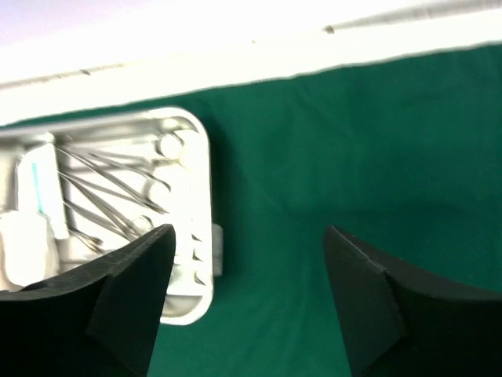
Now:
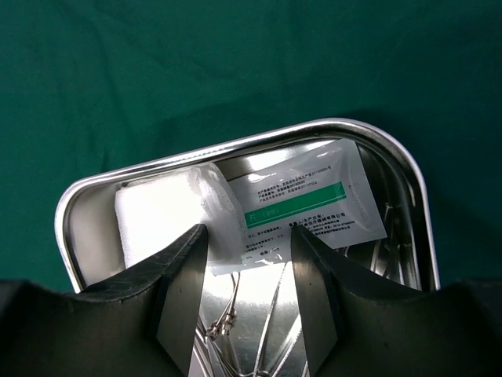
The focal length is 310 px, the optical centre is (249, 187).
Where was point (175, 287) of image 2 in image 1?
on the gripper
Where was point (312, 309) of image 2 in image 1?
on the gripper
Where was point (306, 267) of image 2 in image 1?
on the gripper
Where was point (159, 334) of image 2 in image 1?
on the gripper
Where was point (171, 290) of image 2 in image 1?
on the gripper
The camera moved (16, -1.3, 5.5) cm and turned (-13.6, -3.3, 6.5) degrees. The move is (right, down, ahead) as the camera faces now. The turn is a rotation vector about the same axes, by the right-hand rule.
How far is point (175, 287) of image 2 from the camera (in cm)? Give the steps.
Match in image 1: it moves with the camera, so can't triangulate
Depth by eye ≈ 9.0 cm
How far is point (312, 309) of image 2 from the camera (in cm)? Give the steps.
Match in image 1: it moves with the camera, so can't triangulate
Depth by eye ≈ 9.1 cm
